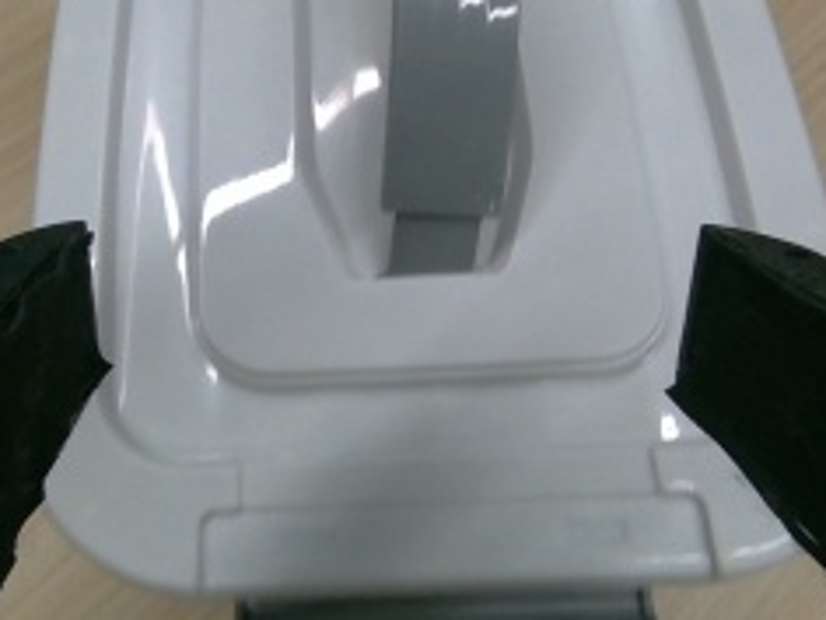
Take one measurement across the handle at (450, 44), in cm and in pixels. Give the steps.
Actual size ≈ 2.4 cm
Endpoints: (393, 47), (515, 41)
Size in the image = √((515 - 393)² + (47 - 41)²) = 122 px
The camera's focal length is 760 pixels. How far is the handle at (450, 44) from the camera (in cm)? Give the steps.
Distance = focal length × actual size / size in the image = 760 × 2.4 / 122 = 15.0 cm
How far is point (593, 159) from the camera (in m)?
0.173
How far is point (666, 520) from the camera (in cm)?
14.5
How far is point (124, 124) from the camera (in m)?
0.178
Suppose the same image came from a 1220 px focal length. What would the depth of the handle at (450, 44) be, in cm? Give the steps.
Distance = focal length × actual size / size in the image = 1220 × 2.4 / 122 = 24.0 cm
